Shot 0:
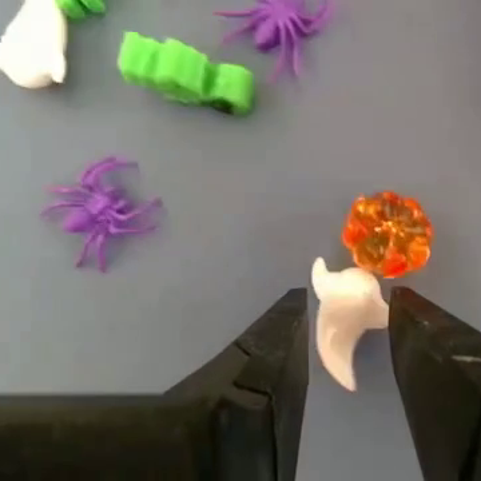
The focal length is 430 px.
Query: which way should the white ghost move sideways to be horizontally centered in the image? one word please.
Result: left
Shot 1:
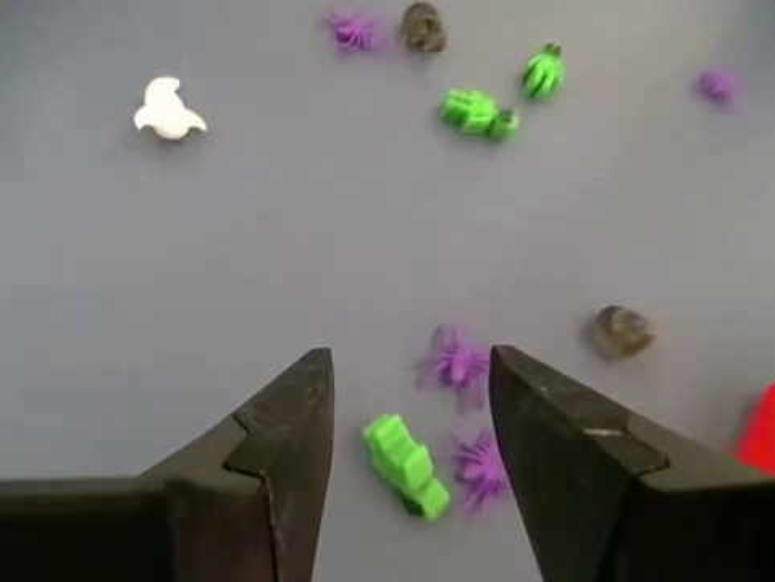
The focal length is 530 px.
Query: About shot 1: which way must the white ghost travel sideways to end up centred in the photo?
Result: right
